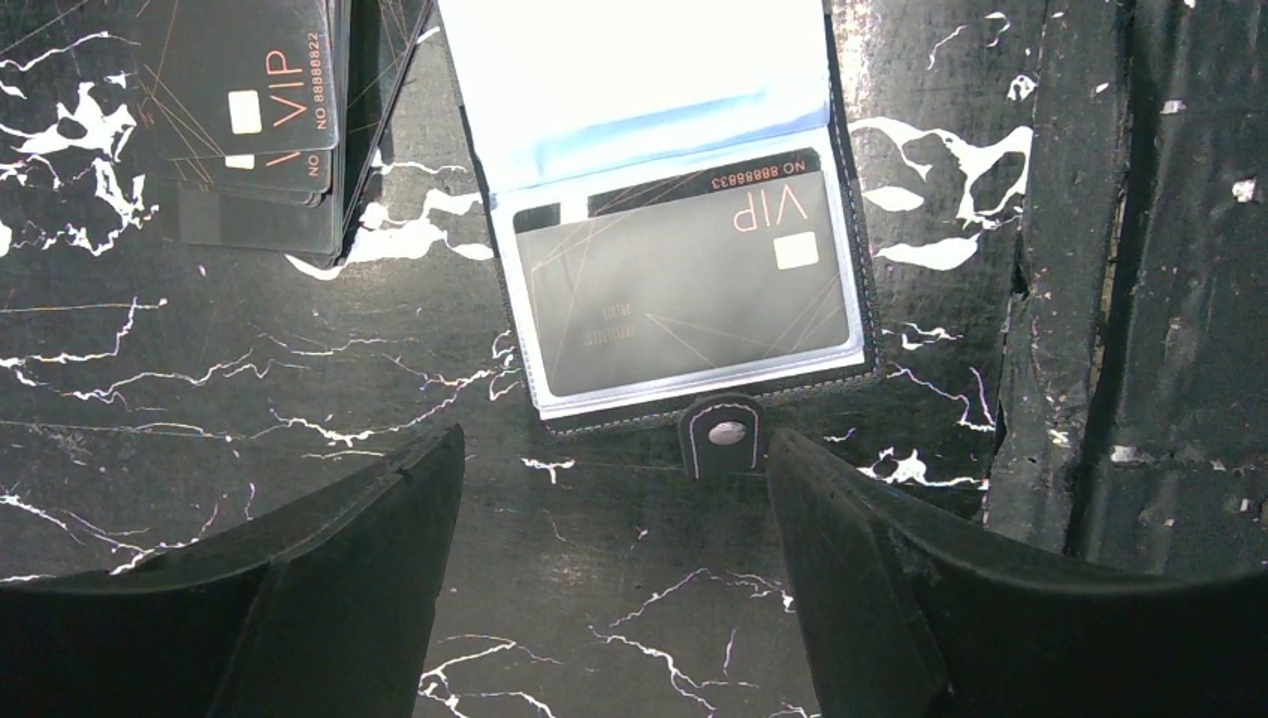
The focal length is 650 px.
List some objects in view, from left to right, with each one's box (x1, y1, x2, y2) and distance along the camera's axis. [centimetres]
black VIP card: [136, 0, 339, 159]; 17.5 cm
black VIP card: [147, 150, 333, 193]; 17.8 cm
black VIP card: [151, 184, 342, 256]; 18.5 cm
black VIP card: [344, 0, 434, 226]; 18.3 cm
black card holder: [492, 15, 881, 477]; 19.0 cm
black VIP card: [514, 150, 849, 396]; 17.7 cm

